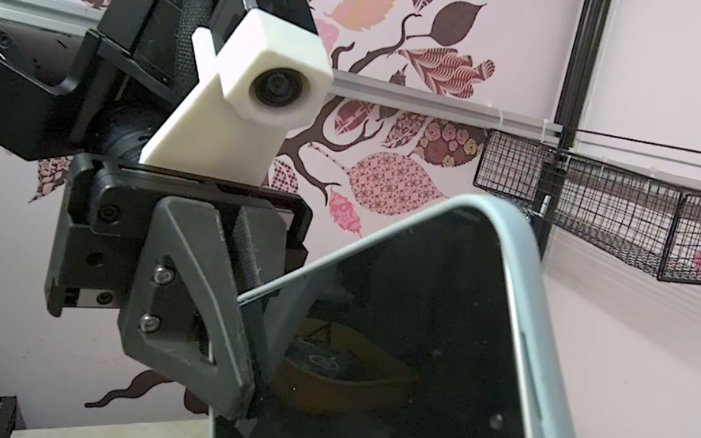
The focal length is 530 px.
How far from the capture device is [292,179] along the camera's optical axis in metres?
0.764

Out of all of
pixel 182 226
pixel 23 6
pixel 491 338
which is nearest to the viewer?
pixel 491 338

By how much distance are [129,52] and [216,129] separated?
92mm

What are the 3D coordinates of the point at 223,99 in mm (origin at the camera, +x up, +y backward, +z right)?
(42, -215, -46)

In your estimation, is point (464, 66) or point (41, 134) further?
point (464, 66)

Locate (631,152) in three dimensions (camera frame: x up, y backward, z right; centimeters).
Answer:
(9.3, -74.4, 41.9)

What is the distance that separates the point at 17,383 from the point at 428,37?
68.4cm

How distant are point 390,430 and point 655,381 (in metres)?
0.705

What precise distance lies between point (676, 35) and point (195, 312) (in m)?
0.754

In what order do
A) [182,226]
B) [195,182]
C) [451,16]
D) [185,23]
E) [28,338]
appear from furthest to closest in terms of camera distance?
1. [451,16]
2. [28,338]
3. [185,23]
4. [195,182]
5. [182,226]

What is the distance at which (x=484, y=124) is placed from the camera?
2.638ft

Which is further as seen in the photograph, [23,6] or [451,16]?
[451,16]

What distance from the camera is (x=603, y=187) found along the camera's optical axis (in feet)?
2.534

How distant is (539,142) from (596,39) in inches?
7.04

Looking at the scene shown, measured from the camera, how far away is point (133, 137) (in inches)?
11.08

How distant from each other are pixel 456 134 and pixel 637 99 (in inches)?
10.78

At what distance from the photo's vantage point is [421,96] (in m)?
0.761

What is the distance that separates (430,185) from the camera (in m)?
0.833

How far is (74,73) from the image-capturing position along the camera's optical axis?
0.946 ft

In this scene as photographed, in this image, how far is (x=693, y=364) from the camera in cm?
62.5

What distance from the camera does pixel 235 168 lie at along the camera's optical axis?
0.249 meters

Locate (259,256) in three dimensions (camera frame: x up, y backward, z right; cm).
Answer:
(-1.5, -22.1, -3.5)

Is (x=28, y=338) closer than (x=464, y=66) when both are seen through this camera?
Yes
